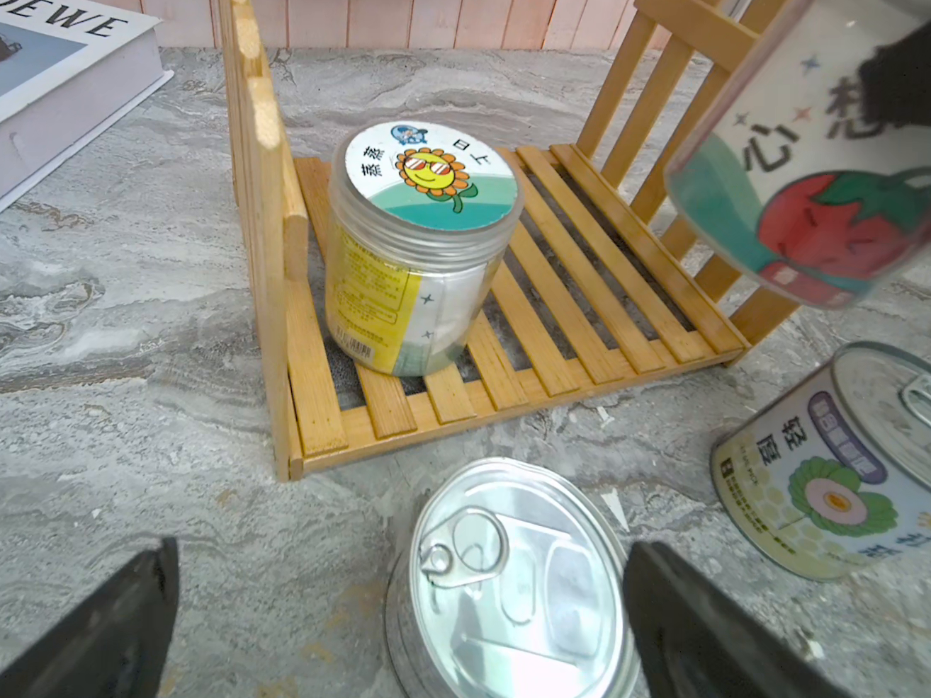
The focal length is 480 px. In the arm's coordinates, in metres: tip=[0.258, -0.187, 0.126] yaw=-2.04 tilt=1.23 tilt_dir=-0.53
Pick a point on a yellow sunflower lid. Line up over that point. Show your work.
Yellow sunflower lid: pixel (429, 174)
Going straight down, the gripper lands at: (354, 660)
Error right in the picture ≈ 0.014 m
Error up in the picture ≈ 0.141 m
Picture right, in the arm's axes = (cos(yaw), sin(yaw)) = (cos(-2.04), sin(-2.04)) = (-0.452, -0.892)
Picture up, in the arm's axes = (-sin(yaw), cos(yaw)) = (0.892, -0.452)
Move = error right * picture right + error up * picture up = 0.014 * (-0.452, -0.892) + 0.141 * (0.892, -0.452) = (0.119, -0.076) m
New position = tip + move = (0.258, -0.187) + (0.119, -0.076) = (0.377, -0.263) m
Distance to move = sqrt(0.119^2 + (-0.076)^2) = 0.141 m
Already lined up (within 0.02 m)? 0.141 >= 0.02, so no
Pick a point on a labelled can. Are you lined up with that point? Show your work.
Labelled can: pixel (878, 464)
Going straight down, the gripper lands at: (354, 660)
Error right in the picture ≈ 0.191 m
Error up in the picture ≈ 0.050 m
Picture right, in the arm's axes = (cos(yaw), sin(yaw)) = (cos(-2.04), sin(-2.04)) = (-0.452, -0.892)
Picture up, in the arm's axes = (-sin(yaw), cos(yaw)) = (0.892, -0.452)
Move = error right * picture right + error up * picture up = 0.191 * (-0.452, -0.892) + 0.050 * (0.892, -0.452) = (-0.042, -0.193) m
New position = tip + move = (0.258, -0.187) + (-0.042, -0.193) = (0.216, -0.380) m
Distance to move = sqrt((-0.042)^2 + (-0.193)^2) = 0.198 m
Lined up (within 0.02 m)? 0.198 >= 0.02, so no
